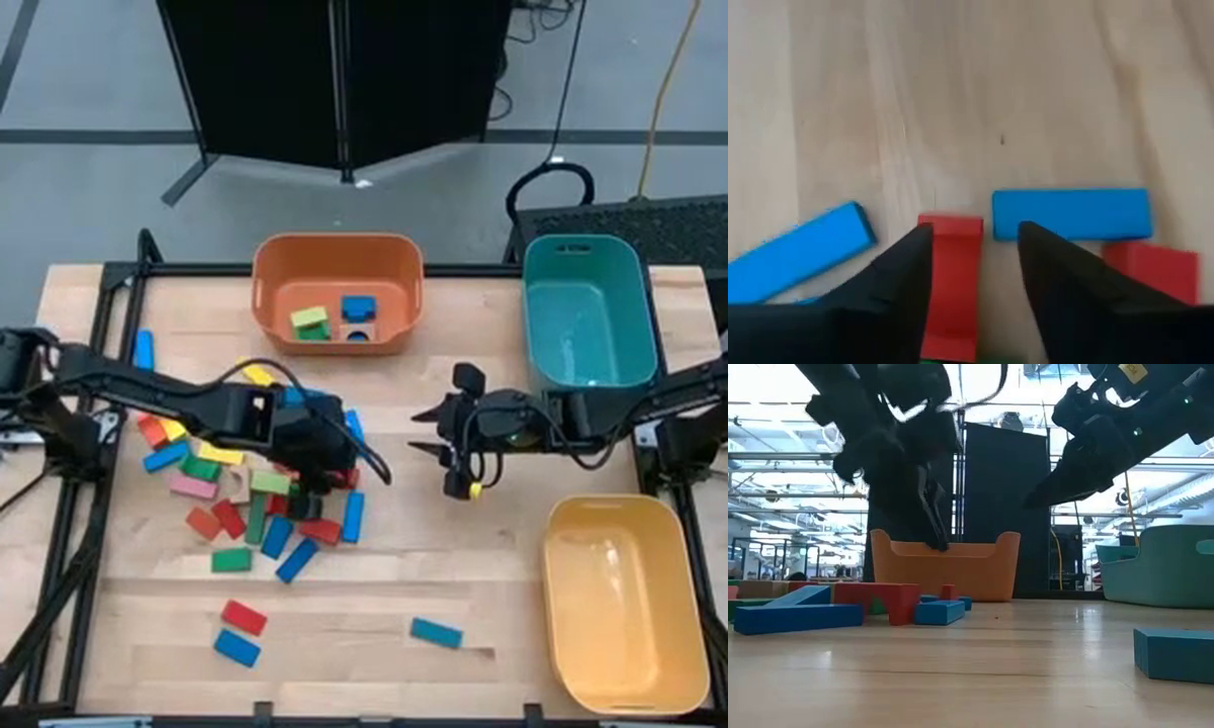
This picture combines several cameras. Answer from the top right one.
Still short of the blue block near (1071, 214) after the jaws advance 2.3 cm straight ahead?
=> Yes.
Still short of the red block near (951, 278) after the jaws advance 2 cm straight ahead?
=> Yes.
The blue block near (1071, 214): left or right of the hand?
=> The blue block near (1071, 214)? right.
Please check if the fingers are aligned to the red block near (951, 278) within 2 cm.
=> No.
